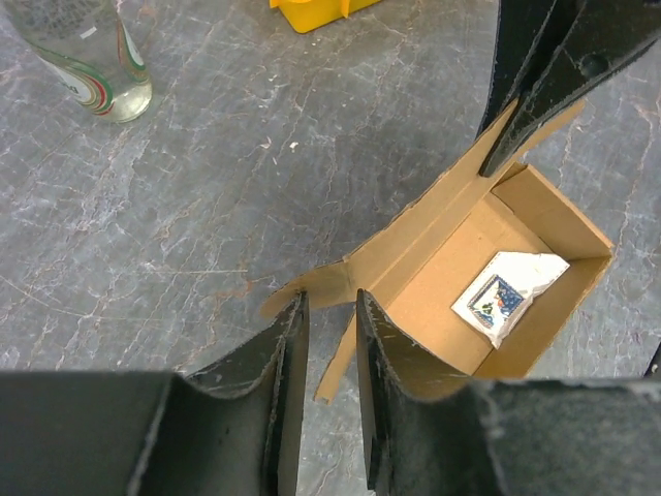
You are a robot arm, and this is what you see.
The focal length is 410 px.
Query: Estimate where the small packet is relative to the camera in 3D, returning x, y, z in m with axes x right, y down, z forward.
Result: (0.132, 0.039, 0.328)
